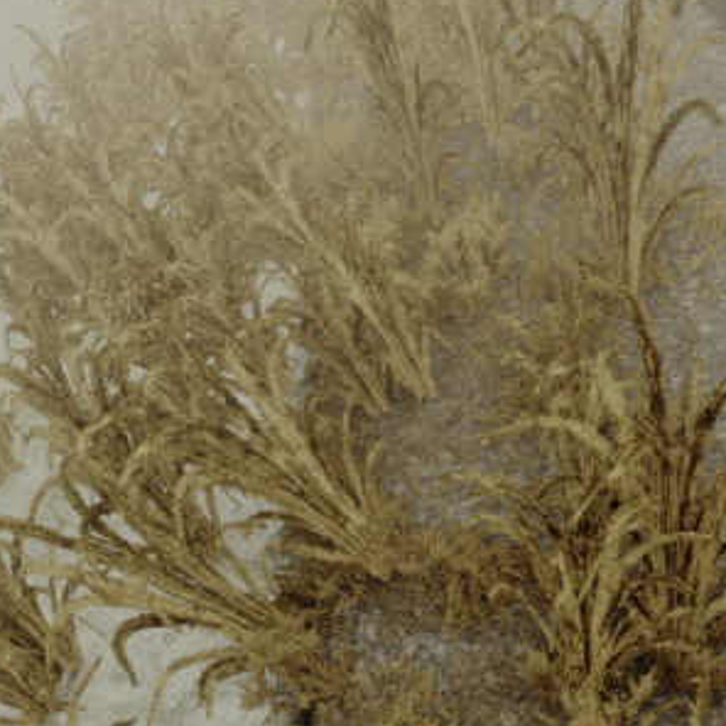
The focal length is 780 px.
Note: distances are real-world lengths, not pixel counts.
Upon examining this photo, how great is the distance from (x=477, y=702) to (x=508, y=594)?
19.2 inches

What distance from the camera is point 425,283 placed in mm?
4784

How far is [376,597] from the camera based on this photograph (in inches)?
148

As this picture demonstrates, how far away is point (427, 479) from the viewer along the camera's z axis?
415 cm

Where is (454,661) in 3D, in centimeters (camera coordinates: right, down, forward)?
(38, 129, 338)

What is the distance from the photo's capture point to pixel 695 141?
587cm

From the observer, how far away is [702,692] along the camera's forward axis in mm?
2892

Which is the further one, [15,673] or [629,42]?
[629,42]

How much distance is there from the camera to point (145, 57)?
6.51 metres

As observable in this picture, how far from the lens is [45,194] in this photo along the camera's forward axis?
5.68m

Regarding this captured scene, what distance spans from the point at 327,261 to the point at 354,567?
94.4 inches

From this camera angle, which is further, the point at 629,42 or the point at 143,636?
the point at 143,636

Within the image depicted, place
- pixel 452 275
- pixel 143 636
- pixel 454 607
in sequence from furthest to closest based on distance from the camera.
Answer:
pixel 452 275 → pixel 143 636 → pixel 454 607

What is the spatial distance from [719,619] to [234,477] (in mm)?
1899

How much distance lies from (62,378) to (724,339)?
361 centimetres

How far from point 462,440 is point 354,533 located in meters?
1.03

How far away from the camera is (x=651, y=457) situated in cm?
384

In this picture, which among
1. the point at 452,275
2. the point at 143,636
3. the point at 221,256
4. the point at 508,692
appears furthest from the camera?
the point at 221,256

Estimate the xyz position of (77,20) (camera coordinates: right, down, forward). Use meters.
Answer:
(-5.64, -6.63, 15.11)

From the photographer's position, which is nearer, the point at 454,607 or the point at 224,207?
the point at 454,607

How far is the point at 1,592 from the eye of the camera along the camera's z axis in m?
3.52

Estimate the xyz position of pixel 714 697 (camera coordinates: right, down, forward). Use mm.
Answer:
(1306, 1273, 3057)

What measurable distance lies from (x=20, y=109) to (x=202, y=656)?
11.3m
